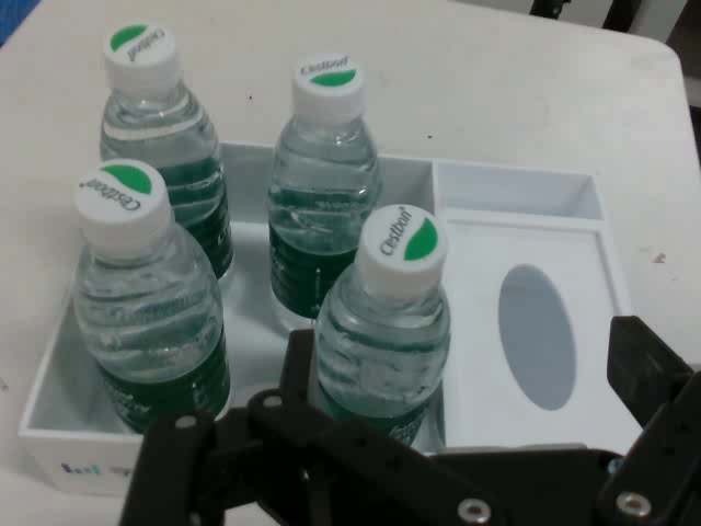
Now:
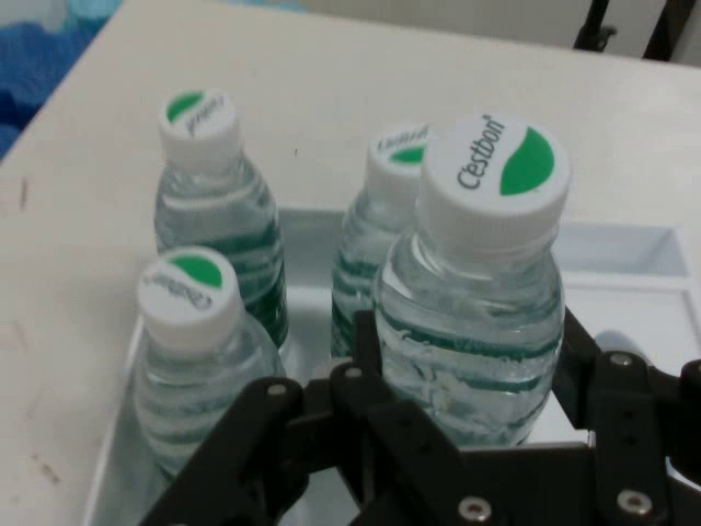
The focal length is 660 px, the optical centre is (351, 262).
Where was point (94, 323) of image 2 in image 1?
[47, 251]
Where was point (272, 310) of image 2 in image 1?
[214, 236]
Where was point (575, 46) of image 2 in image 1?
[532, 12]
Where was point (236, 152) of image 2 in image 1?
[176, 81]
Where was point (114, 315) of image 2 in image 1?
[67, 244]
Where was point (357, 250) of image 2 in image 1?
[289, 178]
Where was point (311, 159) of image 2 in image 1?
[266, 105]
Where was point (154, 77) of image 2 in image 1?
[114, 18]
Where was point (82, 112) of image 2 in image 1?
[41, 50]
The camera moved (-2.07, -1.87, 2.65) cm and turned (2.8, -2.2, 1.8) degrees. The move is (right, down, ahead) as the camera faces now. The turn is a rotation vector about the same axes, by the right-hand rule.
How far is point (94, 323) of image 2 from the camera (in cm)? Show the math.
Same point in image 1: (47, 251)
Lens distortion: small
With the camera's turn undone = (47, 251) rotated by (-2.8, 2.2, -1.8) degrees = (77, 292)
Parallax in y = 292 − 323 = -31 px
Pixels from centre = 292 − 262 = 30 px
Depth = (focal length × move down − pixels from centre × move ahead) ÷ parallax = (660 × (-1.87) − 30 × 2.65) ÷ (-31) = (-1234.2 − 79.5) ÷ (-31) = -1313.7 ÷ (-31) = 42.4 cm
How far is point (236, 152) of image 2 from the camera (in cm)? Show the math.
Same point in image 1: (176, 81)
Lens distortion: small
With the camera's turn undone = (176, 81) rotated by (-2.8, 2.2, -1.8) degrees = (200, 122)
Parallax in x = 200 − 236 = -36 px
Pixels from centre = 200 − 351 = -151 px
Depth = (focal length × move right − pixels from centre × move ahead) ÷ parallax = (660 × (-2.07) − (-151) × 2.65) ÷ (-36) = (-1366.2 − (-400.15)) ÷ (-36) = -966.05 ÷ (-36) = 26.8 cm
